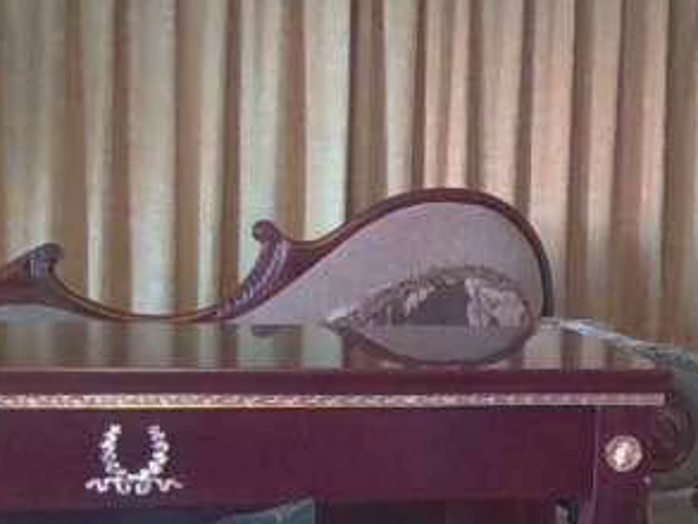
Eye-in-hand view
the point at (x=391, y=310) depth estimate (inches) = 92.9
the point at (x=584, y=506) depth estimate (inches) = 41.3
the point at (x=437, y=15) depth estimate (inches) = 126.2
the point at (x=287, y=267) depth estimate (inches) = 104.6
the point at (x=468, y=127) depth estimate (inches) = 126.9
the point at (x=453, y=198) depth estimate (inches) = 104.8
